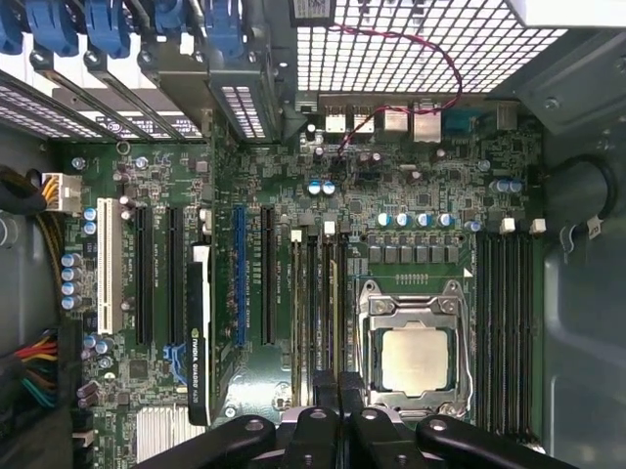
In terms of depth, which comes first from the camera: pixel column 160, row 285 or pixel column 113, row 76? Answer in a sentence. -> Of pixel column 160, row 285 and pixel column 113, row 76, the one in front from the camera's view is pixel column 113, row 76.
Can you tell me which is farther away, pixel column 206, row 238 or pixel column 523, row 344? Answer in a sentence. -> Checking pixel column 206, row 238 against pixel column 523, row 344, the farther from the camera turns out to be pixel column 523, row 344.
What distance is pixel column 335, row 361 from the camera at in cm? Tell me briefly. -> The depth of pixel column 335, row 361 is 25.6 centimetres.
